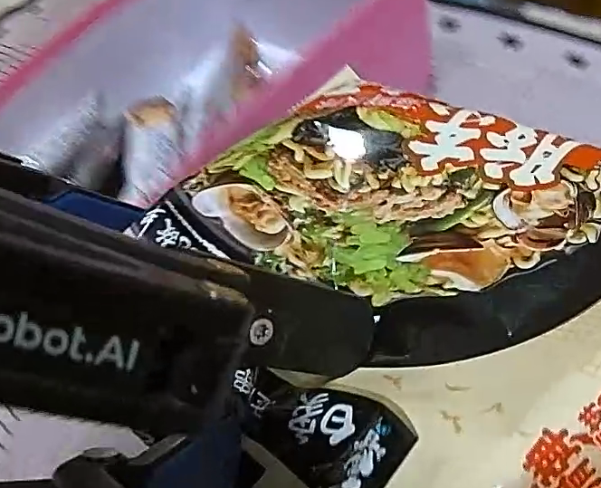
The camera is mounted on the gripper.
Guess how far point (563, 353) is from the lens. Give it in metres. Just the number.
0.112
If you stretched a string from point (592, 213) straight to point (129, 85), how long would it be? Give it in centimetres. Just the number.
43.9
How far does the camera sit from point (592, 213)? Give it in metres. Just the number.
0.132
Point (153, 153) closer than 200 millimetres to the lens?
no
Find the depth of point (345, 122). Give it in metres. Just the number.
0.168
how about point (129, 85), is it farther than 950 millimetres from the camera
no
